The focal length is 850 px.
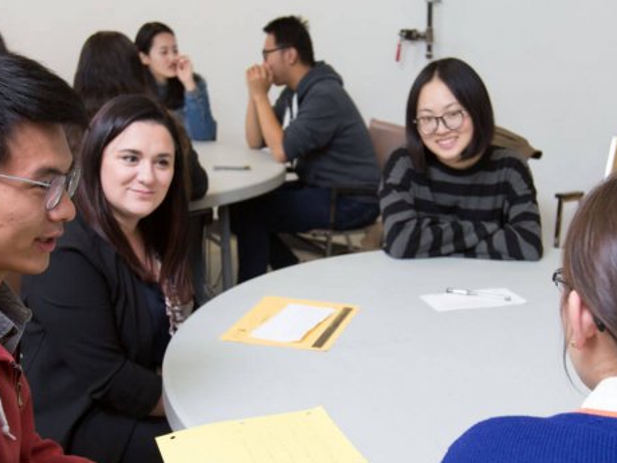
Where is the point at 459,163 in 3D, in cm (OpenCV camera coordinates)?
(44, -20, 243)

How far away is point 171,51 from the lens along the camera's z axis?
4375 millimetres

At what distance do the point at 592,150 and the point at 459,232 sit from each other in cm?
210

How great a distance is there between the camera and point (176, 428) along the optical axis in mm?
1334

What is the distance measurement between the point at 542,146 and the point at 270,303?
2.72m

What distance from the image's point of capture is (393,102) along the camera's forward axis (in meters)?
4.62

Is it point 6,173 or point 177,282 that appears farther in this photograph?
point 177,282

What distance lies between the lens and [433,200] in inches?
95.7

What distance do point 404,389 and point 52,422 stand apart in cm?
76

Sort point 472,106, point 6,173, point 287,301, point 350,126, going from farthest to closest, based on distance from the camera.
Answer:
point 350,126 → point 472,106 → point 287,301 → point 6,173

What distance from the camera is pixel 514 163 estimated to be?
241 centimetres

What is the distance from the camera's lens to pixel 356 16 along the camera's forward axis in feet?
15.2

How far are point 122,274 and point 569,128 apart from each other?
2.86 metres

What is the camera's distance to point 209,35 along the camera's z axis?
5224 mm

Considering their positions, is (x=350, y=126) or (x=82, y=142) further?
(x=350, y=126)

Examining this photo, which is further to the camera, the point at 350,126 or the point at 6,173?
the point at 350,126

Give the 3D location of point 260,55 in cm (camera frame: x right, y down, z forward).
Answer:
(-28, -104, 511)

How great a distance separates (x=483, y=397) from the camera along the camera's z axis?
4.45 feet

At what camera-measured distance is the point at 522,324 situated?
1.70m

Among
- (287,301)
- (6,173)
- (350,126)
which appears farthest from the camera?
(350,126)

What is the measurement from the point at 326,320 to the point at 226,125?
3.76m

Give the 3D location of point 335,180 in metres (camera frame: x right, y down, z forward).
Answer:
(0.13, -0.23, 3.88)

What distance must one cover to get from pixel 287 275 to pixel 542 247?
0.68 meters
